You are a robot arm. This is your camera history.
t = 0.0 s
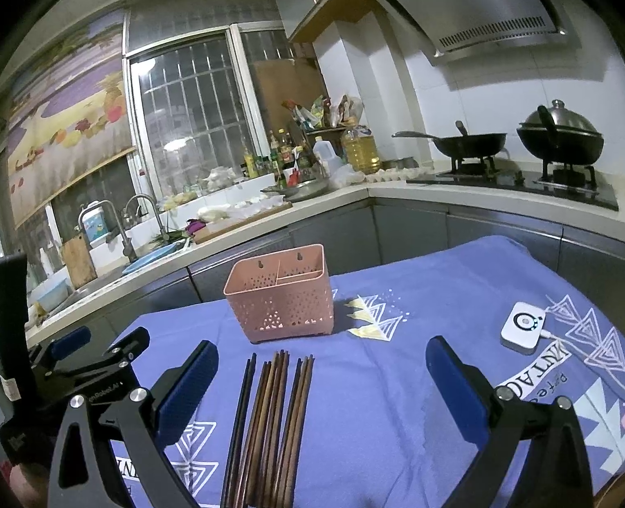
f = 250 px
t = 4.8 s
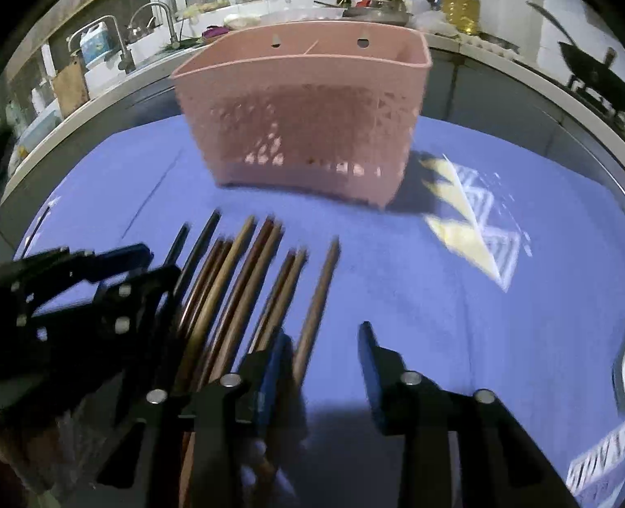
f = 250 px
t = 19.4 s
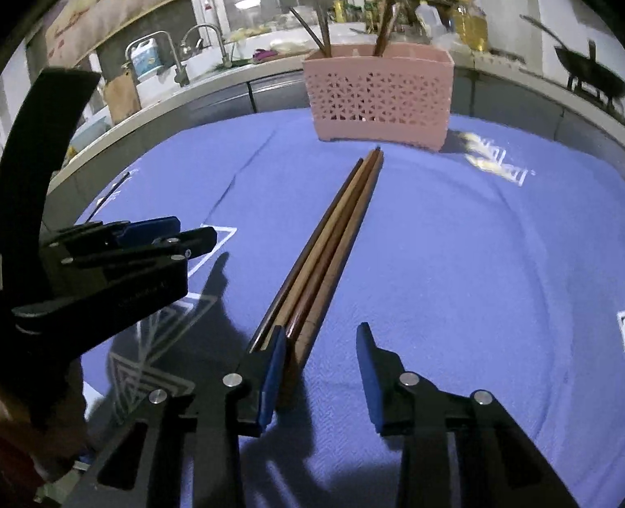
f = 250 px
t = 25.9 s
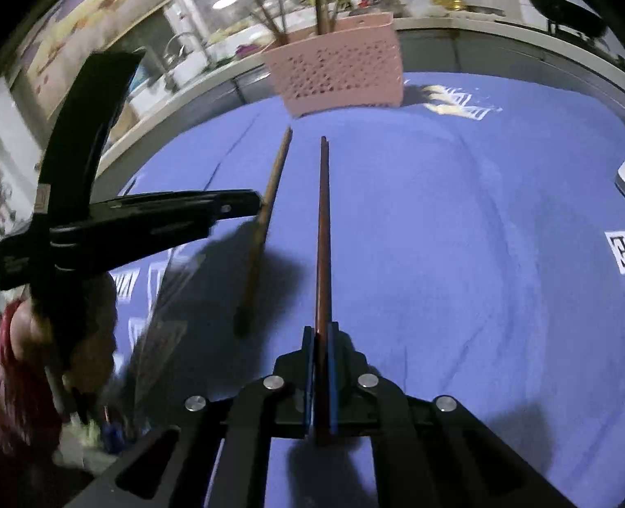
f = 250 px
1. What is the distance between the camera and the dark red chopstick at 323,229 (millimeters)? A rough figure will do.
161 millimetres.
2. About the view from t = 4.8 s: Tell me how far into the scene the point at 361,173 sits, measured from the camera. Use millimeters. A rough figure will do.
154 millimetres.
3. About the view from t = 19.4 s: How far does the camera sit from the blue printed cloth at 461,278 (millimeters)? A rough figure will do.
133 millimetres.
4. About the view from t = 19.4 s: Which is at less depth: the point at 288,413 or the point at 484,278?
The point at 288,413.
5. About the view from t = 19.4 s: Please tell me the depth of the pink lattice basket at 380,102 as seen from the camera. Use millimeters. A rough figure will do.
222 millimetres.
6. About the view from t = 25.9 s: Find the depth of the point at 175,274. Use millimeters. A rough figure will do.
198 millimetres.
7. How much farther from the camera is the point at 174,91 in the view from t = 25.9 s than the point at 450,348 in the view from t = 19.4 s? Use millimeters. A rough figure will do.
699 millimetres.
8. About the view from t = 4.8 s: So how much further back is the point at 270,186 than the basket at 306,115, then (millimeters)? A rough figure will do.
58 millimetres.
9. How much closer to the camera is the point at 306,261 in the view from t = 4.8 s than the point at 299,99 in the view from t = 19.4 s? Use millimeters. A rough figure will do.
472 millimetres.
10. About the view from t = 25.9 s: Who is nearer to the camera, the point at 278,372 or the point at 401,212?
The point at 278,372.
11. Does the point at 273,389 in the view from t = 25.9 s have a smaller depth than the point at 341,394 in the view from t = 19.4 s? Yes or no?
Yes.
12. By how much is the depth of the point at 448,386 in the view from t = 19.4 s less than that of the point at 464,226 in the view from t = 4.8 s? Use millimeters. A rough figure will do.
63 millimetres.
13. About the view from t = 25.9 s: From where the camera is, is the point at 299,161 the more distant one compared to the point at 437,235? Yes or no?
Yes.
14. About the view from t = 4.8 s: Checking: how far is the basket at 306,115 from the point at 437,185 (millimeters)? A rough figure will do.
123 millimetres.
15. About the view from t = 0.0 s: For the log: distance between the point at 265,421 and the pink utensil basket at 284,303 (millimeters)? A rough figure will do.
172 millimetres.
